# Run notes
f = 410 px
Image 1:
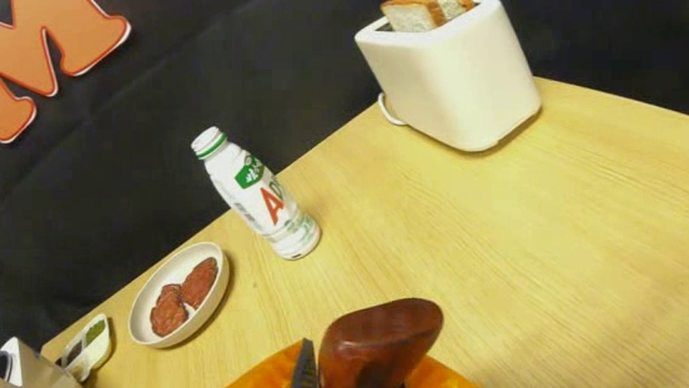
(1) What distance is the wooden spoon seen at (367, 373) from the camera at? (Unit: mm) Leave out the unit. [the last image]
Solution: 97
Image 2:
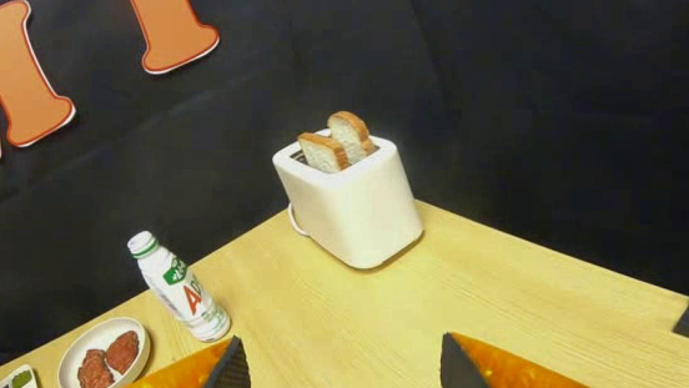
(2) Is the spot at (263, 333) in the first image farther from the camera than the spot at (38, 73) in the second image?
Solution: No
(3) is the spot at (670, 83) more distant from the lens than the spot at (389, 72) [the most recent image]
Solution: No
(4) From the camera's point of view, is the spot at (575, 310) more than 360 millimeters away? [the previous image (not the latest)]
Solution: No
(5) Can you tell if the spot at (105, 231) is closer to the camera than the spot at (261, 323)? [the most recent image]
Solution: No
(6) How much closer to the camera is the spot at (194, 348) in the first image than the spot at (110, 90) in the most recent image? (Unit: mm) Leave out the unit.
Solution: 197
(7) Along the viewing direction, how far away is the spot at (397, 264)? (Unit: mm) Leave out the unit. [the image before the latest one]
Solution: 355
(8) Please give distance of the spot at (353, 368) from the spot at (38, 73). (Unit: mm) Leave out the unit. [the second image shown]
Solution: 738
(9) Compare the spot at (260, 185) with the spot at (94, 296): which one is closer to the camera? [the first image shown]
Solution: spot at (260, 185)
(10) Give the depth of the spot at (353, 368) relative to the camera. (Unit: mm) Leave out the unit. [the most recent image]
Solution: 371
